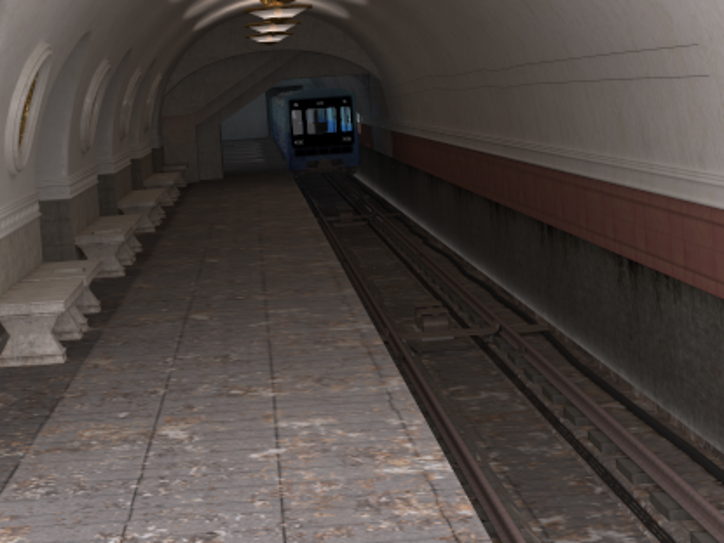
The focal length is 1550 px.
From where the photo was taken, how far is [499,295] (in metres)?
21.7

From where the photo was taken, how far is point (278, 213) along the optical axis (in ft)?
86.5

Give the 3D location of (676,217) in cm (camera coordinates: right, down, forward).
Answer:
(253, -45, 1286)

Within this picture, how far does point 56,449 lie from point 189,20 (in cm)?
1974

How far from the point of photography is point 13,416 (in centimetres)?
1034

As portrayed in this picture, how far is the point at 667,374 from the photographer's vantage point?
46.0ft

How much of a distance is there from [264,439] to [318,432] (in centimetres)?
34

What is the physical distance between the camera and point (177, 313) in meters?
14.9

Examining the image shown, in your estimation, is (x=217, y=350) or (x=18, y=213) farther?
(x=18, y=213)

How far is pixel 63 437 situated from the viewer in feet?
31.5

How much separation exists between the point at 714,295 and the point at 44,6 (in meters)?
5.83

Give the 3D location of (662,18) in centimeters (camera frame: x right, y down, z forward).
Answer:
(223, -189, 1167)

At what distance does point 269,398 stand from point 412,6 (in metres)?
13.6

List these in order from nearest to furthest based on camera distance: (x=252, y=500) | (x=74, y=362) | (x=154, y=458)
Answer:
1. (x=252, y=500)
2. (x=154, y=458)
3. (x=74, y=362)

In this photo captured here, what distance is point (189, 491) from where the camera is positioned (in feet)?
26.7

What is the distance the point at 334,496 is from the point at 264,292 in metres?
8.23

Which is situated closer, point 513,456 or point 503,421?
point 513,456

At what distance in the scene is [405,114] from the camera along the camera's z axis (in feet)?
110

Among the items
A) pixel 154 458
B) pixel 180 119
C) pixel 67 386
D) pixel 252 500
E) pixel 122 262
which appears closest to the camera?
pixel 252 500

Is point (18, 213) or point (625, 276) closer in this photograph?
point (18, 213)

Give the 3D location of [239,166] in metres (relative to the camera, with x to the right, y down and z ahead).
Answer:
(-3.55, -3.04, 45.01)

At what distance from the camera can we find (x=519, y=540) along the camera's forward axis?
9.81 m

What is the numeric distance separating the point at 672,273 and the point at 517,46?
17.8 feet
